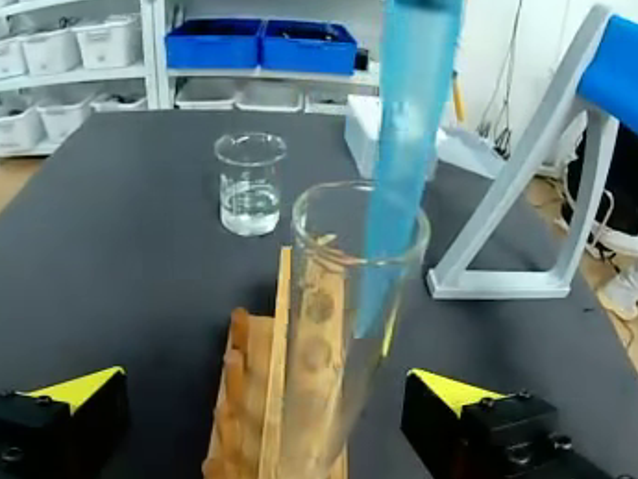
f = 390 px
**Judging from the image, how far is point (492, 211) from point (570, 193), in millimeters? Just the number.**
1352

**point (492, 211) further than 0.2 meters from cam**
Yes.

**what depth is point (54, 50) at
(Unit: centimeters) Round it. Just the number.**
142

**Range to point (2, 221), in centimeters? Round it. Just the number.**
34

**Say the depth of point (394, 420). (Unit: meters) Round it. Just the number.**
0.24

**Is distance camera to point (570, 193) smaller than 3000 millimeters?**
Yes.

